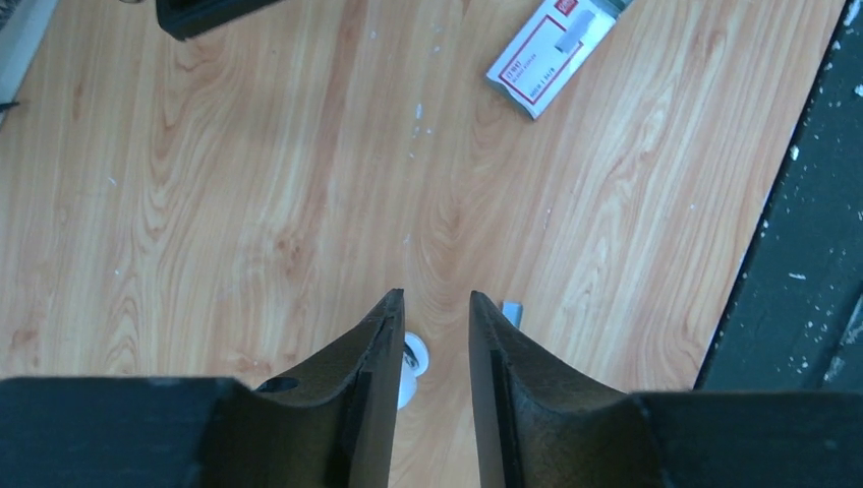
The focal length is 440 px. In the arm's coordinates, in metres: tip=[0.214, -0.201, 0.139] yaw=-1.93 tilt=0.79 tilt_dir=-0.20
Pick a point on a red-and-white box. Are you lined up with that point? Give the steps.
Red-and-white box: at (559, 38)
Spot straight below the gripper: (469, 253)
Gap right in the image ≈ 0.048 m
Gap up in the image ≈ 0.125 m
Image right, in the arm's axes = (cos(yaw), sin(yaw)) = (cos(-1.93), sin(-1.93)) = (-0.352, -0.936)
Image up, in the arm's axes = (-sin(yaw), cos(yaw)) = (0.936, -0.352)
Move = gap right × image right + gap up × image up = 0.048 × (-0.352, -0.936) + 0.125 × (0.936, -0.352) = (0.100, -0.089) m
New position = tip + move = (0.214, -0.201) + (0.100, -0.089) = (0.314, -0.290) m
Distance to move = √(0.100² + (-0.089)²) = 0.134 m
Lined up (within 0.02 m)? 0.134 ≥ 0.02, so no
